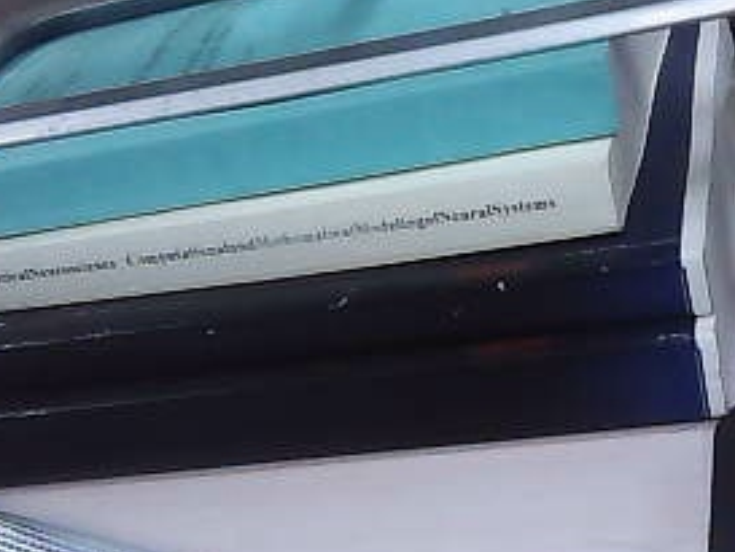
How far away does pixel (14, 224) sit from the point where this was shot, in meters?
About 0.419 meters.
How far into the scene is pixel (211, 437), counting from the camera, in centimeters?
About 39.3 centimeters.
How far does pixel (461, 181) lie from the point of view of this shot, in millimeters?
About 364 millimeters.
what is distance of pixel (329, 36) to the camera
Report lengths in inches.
About 16.5 inches.
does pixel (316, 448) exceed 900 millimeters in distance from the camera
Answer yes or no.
No.
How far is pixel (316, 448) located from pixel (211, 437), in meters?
About 0.035 meters.
